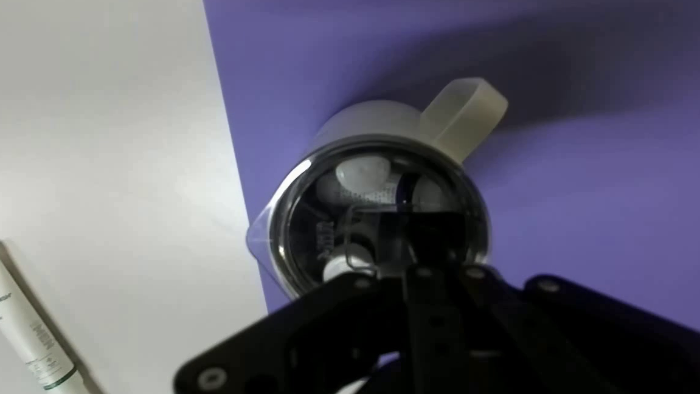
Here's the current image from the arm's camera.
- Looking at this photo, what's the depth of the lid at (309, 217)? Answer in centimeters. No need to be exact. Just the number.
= 17
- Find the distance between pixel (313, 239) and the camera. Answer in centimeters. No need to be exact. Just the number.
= 18
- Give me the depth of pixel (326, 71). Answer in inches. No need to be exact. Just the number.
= 10
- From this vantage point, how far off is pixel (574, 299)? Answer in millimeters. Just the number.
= 115
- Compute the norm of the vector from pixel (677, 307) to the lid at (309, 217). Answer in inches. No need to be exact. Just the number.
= 10
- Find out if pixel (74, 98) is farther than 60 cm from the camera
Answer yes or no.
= No
